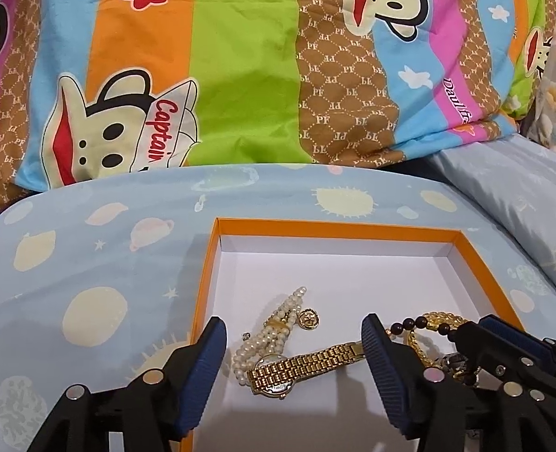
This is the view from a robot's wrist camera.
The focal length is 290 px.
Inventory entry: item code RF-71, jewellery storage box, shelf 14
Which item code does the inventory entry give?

The item code is RF-71.

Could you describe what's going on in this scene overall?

A robotic or hand-held gripper reaches over an open box holding a few pieces of jewellery, including a string of pearl-like beads. The box sits on soft bedding, with a brightly coloured cartoon-print fabric behind it.

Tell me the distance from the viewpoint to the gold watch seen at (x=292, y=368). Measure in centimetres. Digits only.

13.4

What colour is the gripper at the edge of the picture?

Black

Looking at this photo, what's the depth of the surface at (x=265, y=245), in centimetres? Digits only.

21.4

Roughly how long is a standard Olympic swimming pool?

50 metres

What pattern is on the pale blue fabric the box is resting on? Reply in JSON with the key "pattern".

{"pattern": "polka dots"}

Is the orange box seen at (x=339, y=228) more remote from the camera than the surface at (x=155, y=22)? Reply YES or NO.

NO

